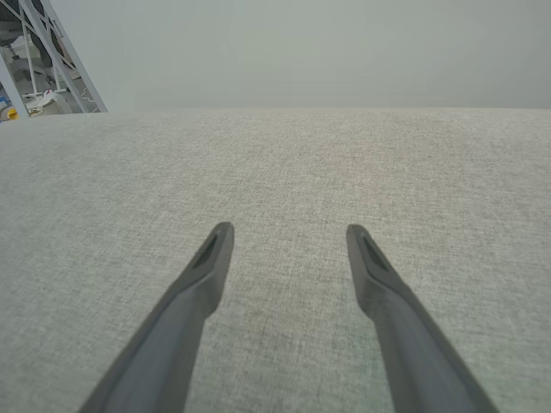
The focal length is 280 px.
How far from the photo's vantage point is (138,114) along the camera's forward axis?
304mm

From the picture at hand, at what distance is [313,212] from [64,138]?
27.8 centimetres

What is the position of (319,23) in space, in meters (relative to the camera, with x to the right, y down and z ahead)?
(0.061, -0.254, 0.386)

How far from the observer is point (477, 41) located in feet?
1.104

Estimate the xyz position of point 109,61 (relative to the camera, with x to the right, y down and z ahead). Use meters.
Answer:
(-0.334, -0.293, 0.562)

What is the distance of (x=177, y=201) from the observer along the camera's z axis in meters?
0.167

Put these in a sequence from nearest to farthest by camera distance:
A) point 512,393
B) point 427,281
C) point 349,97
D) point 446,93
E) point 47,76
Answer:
point 512,393 → point 427,281 → point 446,93 → point 349,97 → point 47,76

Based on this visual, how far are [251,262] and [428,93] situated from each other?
15.85 inches

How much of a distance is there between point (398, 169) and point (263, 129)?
107 mm

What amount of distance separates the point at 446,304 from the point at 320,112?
177 mm

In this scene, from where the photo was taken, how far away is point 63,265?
0.469ft

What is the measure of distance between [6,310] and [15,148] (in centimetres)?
23.7

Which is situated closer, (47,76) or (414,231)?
(414,231)

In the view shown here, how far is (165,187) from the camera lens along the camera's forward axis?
0.590 feet

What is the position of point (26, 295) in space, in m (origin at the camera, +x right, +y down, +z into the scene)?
(-0.119, 0.043, 0.133)

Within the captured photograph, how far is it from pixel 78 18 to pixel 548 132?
721 mm

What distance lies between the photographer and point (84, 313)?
0.120 meters

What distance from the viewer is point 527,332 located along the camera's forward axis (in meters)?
0.094

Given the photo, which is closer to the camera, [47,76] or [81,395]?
[81,395]

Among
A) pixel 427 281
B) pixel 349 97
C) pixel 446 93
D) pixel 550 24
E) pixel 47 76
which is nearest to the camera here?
pixel 427 281

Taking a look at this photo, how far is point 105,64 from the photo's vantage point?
571 mm

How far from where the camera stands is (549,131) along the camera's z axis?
18.3 centimetres
